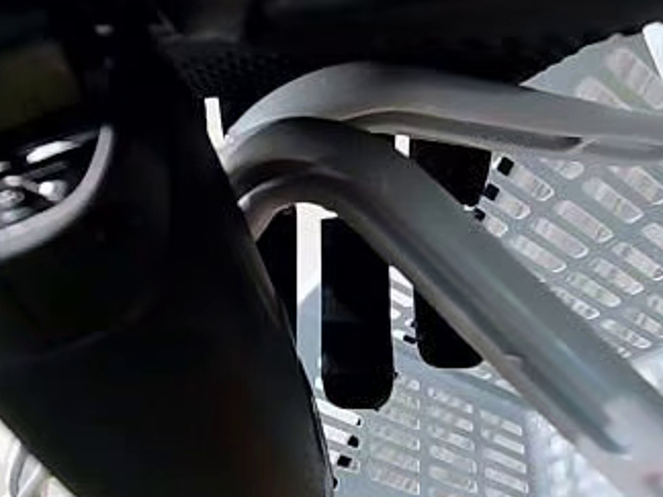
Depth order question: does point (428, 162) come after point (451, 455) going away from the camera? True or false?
False

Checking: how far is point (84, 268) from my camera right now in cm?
Around 5.1 cm.

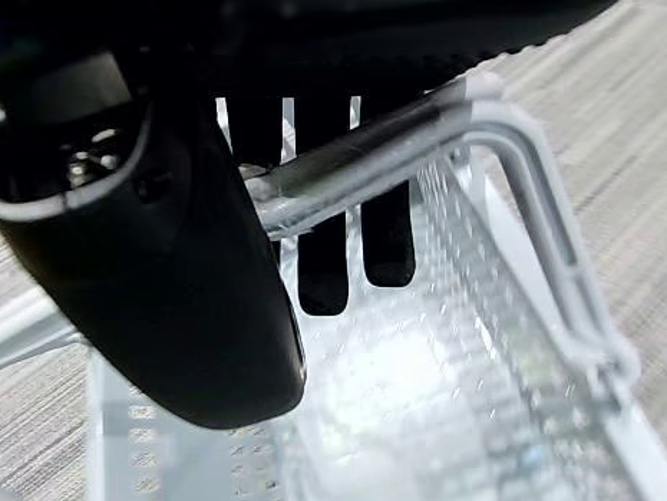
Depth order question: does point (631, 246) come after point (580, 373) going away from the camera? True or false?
True

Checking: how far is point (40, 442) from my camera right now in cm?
Around 73.6 cm.

